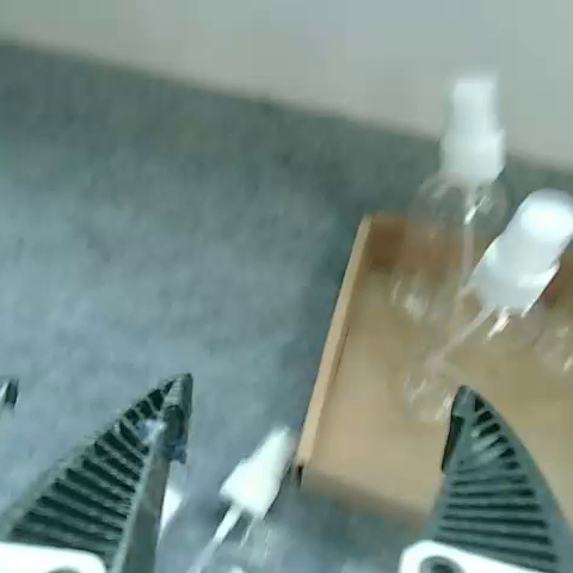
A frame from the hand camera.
Q: Would the test x < width / 2 evaluate to true for the white cap at x=474, y=136?
a) no
b) yes
A: a
Q: If every pixel's x were replaced by width minus x, which side would the white cap at x=474, y=136 land on, right or left?
a) right
b) left
A: b
